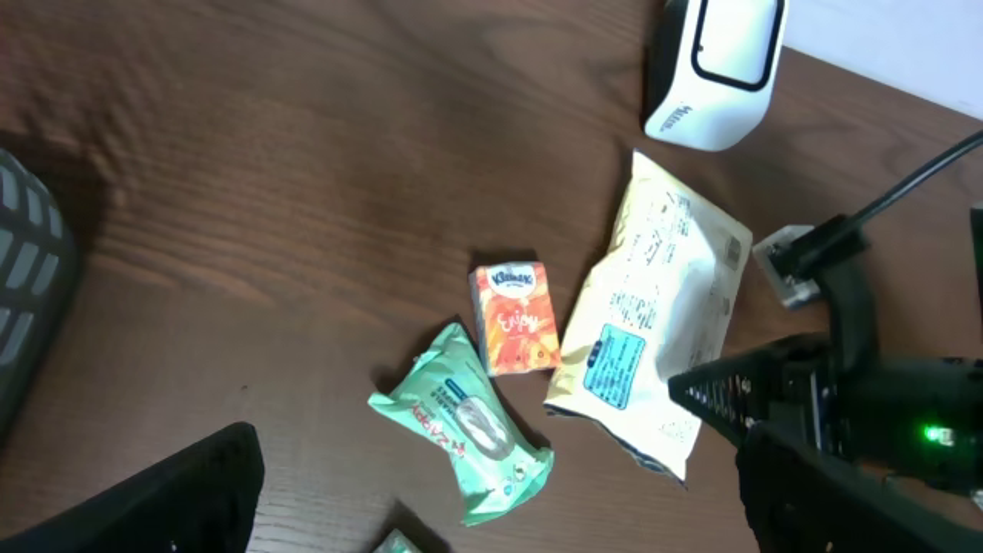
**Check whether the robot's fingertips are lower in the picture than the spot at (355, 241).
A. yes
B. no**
A. yes

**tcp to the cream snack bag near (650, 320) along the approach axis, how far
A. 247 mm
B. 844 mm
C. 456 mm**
A. 247 mm

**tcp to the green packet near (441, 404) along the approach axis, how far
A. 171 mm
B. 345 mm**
A. 171 mm

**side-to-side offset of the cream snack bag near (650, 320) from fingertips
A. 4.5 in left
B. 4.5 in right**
B. 4.5 in right

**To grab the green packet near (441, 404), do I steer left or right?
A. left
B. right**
A. left

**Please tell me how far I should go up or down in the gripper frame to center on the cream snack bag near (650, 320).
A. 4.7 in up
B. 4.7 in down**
B. 4.7 in down

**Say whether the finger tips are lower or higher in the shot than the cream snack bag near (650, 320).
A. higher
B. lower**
B. lower

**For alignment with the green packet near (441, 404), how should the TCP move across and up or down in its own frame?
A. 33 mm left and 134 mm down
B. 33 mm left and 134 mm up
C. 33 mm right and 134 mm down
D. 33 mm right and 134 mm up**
A. 33 mm left and 134 mm down

